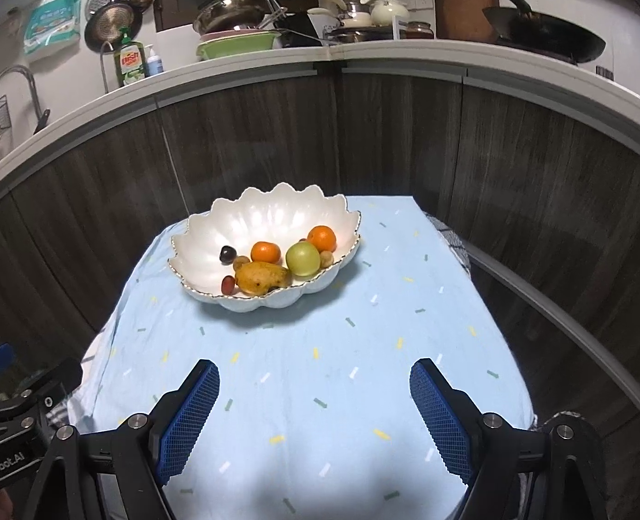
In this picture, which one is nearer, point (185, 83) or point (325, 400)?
point (325, 400)

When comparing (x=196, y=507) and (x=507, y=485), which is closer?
(x=507, y=485)

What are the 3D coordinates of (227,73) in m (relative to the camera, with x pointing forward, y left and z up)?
(0.508, 0.199, 0.419)

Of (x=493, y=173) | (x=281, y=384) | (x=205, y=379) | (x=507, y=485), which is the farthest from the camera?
(x=493, y=173)

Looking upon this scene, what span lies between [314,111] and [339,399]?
2.223 ft

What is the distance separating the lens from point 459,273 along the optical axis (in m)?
0.38

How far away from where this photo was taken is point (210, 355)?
0.31 m

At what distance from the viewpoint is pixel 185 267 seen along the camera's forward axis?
0.38m

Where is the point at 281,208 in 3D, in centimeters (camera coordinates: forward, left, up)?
(50.4, 7.0, 9.4)

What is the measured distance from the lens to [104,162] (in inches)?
17.74

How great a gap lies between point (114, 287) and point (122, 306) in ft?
0.99

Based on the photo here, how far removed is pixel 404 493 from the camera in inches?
6.85

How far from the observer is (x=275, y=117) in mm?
629

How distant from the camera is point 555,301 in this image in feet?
1.22

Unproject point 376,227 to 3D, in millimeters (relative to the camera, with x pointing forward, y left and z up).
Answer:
(492, -99, 57)

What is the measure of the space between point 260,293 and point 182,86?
0.48 meters

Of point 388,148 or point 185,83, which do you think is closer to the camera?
point 185,83

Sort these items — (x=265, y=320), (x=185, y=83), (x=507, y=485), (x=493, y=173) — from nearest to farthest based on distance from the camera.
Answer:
1. (x=507, y=485)
2. (x=265, y=320)
3. (x=493, y=173)
4. (x=185, y=83)

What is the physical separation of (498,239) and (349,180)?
464 mm

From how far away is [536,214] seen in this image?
0.36 meters

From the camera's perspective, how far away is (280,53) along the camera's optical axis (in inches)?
20.70

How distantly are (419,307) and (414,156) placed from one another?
1.176 ft

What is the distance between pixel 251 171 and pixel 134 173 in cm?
28.6
